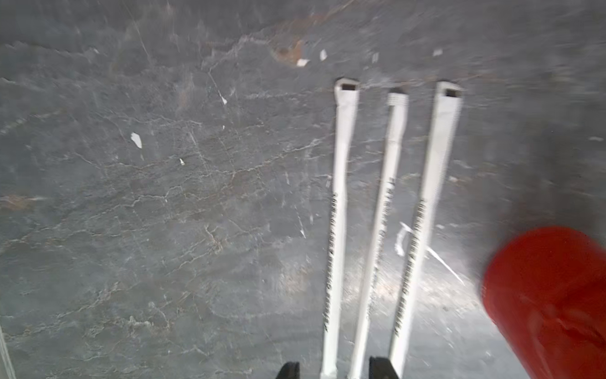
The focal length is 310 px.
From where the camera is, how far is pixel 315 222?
0.23 m

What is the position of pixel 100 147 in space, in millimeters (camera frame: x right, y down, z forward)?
(-145, -27, 242)

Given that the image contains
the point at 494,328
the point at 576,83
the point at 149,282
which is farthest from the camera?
the point at 149,282

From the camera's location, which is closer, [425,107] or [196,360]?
[425,107]

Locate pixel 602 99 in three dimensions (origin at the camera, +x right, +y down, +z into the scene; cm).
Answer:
(19.4, -5.4, 18.1)

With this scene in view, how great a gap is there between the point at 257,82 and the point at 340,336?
0.20 metres

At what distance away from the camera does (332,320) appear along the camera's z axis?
248 millimetres

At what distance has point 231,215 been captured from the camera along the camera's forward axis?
23.9 centimetres

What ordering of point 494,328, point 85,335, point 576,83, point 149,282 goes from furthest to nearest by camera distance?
point 85,335
point 149,282
point 494,328
point 576,83

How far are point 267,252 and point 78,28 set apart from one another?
187 mm

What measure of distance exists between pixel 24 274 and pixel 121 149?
0.477 ft

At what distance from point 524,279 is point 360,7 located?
190 millimetres

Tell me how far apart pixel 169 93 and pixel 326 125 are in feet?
0.36

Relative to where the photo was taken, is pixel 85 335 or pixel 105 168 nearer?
pixel 105 168

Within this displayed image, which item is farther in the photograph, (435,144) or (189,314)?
(189,314)

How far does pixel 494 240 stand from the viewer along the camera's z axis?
213 millimetres

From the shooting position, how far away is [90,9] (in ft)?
0.72

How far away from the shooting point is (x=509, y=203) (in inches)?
8.07

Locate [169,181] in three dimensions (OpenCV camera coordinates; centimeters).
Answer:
(-9.7, -0.5, 24.0)

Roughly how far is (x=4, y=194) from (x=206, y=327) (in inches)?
7.15

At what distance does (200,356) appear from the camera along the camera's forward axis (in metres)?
0.28

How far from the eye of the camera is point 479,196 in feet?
0.68

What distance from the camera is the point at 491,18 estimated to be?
0.18 metres
